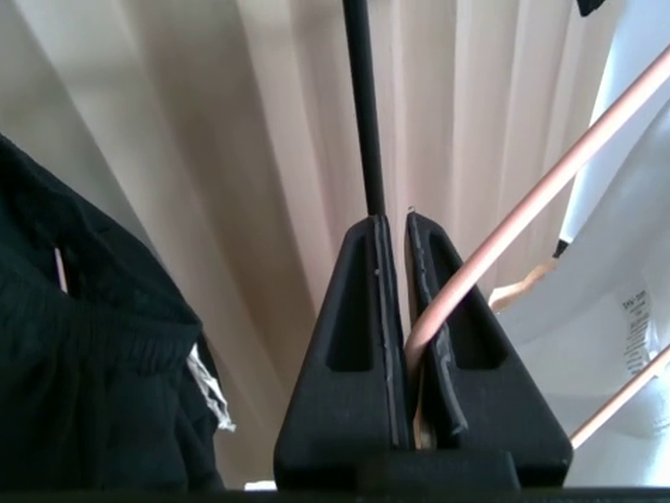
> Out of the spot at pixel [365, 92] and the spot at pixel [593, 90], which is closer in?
The spot at pixel [365, 92]
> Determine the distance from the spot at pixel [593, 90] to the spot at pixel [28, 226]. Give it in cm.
Roughly 112.3 cm
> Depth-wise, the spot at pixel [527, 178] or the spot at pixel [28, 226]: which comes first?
The spot at pixel [28, 226]
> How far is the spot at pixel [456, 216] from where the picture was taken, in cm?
Roughly 100.5 cm
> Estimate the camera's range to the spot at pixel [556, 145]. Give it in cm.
Roughly 106.4 cm
